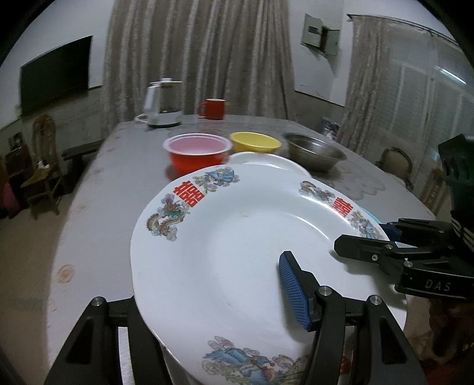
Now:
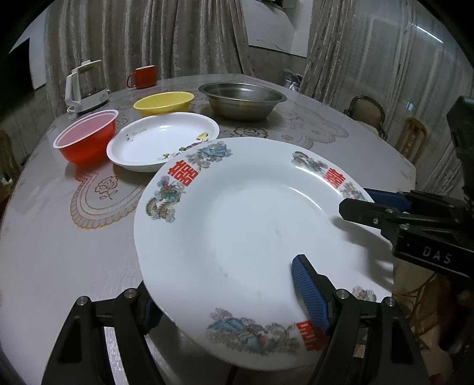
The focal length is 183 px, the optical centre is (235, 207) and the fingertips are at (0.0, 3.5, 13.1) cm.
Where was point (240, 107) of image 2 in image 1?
[311, 158]
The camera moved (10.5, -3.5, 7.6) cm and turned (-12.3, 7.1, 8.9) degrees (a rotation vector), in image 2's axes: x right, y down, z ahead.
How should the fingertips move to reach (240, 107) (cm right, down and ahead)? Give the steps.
Match in image 1: (311, 158)
Lens distortion: too large to triangulate
Depth by eye ≈ 27.3 cm
Right of the camera ≈ 0.8 cm
Down from the camera ≈ -16.7 cm
From the fingertips = (right, down, depth) − fingertips = (0.8, -16.7, 27.3) − (0.0, 3.5, 13.1) = (0.8, -20.2, 14.2) cm
Is that point where the fingertips would close? no
